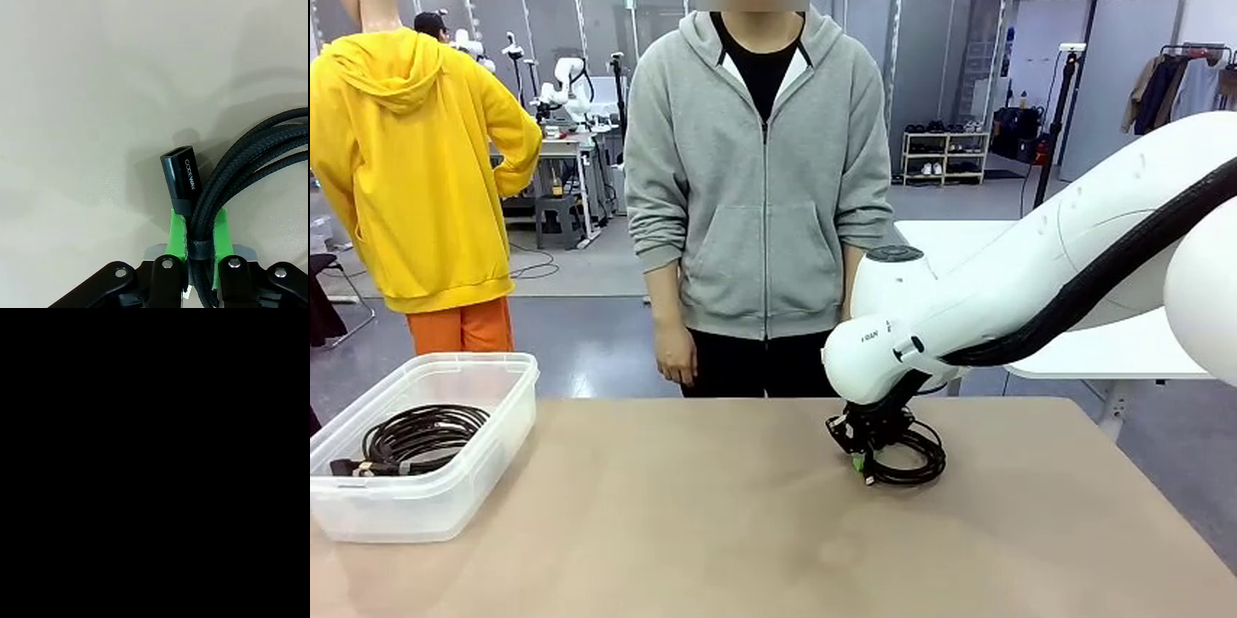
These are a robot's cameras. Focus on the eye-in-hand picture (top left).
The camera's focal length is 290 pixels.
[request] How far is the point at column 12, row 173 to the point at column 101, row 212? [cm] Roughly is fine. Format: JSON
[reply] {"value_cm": 6}
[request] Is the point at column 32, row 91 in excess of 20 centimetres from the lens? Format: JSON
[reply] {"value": false}
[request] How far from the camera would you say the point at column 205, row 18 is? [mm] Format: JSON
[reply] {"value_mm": 125}
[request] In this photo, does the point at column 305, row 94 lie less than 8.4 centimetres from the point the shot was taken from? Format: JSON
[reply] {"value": false}
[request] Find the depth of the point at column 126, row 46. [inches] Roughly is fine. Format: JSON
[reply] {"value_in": 5}
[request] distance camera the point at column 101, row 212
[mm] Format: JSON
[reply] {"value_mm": 162}
